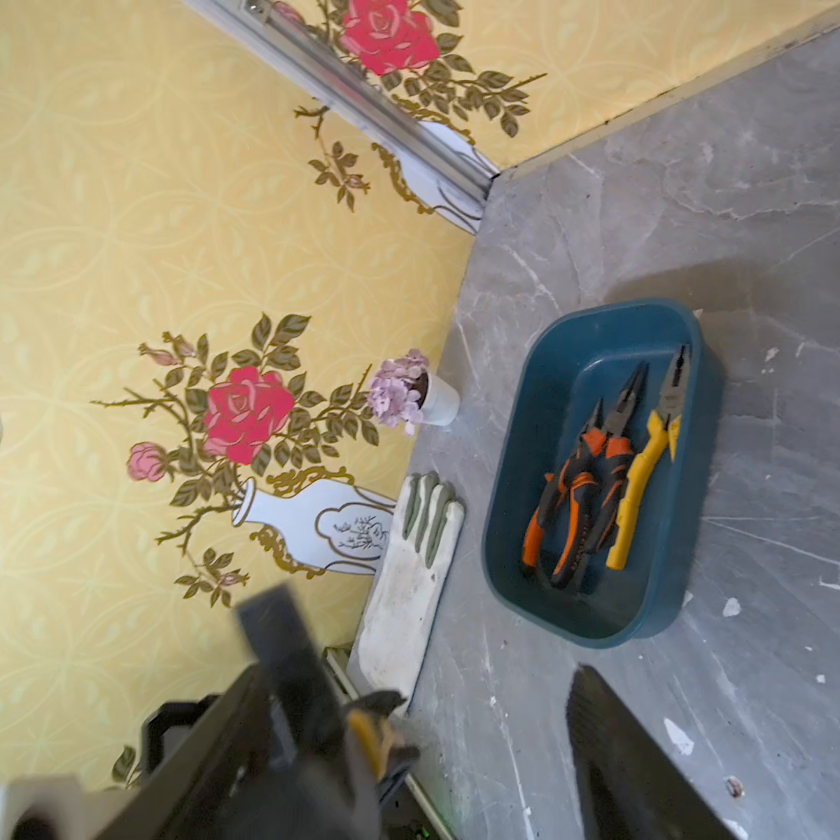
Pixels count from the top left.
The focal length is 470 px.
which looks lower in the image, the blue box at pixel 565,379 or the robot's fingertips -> the robot's fingertips
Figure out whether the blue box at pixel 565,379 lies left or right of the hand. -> right
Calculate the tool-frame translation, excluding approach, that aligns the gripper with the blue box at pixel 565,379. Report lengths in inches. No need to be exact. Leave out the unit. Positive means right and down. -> [6, 3]
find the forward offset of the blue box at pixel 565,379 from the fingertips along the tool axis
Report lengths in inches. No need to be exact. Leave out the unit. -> 15
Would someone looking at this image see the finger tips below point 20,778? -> no
